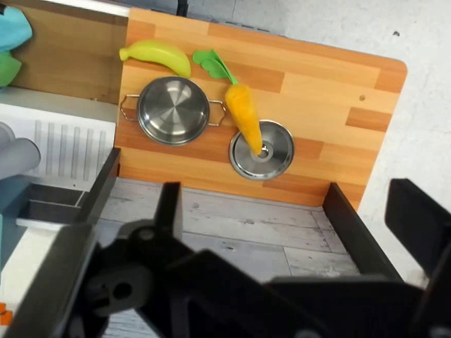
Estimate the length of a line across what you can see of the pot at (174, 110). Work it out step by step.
True size ≈ 10.1 cm
Edge pixels: (152, 139), (192, 81)
Size in the image = √((192 − 152)² + (139 − 81)²) = 70 px
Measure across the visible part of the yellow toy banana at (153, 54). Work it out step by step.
True size ≈ 9.0 cm
Edge pixels: (126, 47), (190, 64)
Size in the image = √((190 − 126)² + (64 − 47)²) = 66 px
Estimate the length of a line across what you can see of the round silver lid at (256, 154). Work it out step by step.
True size ≈ 10.2 cm
Edge pixels: (232, 167), (291, 137)
Size in the image = √((291 − 232)² + (167 − 137)²) = 66 px
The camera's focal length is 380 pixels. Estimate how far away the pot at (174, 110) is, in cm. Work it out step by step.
Distance = focal length × true size / size in the image = 380 × 10.1 / 70 = 54.8 cm
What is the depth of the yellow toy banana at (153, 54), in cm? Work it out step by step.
Distance = focal length × true size / size in the image = 380 × 9.0 / 66 = 51.8 cm
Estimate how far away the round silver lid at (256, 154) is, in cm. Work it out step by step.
Distance = focal length × true size / size in the image = 380 × 10.2 / 66 = 58.7 cm
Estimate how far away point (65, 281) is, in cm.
9.2
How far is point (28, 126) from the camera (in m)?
0.552
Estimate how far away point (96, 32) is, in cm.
61.3
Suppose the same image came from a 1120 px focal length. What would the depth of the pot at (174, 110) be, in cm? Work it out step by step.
Distance = focal length × true size / size in the image = 1120 × 10.1 / 70 = 161.6 cm
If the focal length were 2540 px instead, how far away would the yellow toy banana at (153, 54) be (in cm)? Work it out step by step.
Distance = focal length × true size / size in the image = 2540 × 9.0 / 66 = 346.4 cm
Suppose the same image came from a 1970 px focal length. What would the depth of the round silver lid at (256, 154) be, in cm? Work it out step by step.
Distance = focal length × true size / size in the image = 1970 × 10.2 / 66 = 304.5 cm
